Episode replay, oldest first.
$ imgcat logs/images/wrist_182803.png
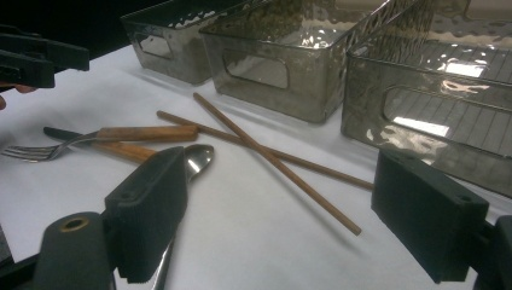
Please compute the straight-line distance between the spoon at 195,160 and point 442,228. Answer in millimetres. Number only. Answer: 199
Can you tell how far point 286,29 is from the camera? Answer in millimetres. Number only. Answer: 404
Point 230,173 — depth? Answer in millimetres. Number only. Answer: 223
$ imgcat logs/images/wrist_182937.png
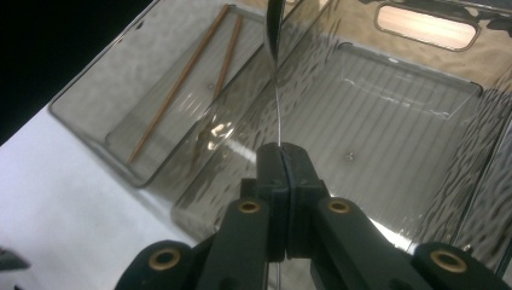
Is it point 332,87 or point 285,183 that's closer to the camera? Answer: point 285,183
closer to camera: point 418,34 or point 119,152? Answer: point 418,34
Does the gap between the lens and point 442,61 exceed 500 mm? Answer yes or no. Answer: no
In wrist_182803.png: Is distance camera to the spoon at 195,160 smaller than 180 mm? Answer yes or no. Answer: no
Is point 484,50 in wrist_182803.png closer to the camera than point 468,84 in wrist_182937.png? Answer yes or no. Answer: no
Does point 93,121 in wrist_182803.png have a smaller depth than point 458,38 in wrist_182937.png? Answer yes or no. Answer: no
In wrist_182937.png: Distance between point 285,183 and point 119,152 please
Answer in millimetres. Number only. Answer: 281
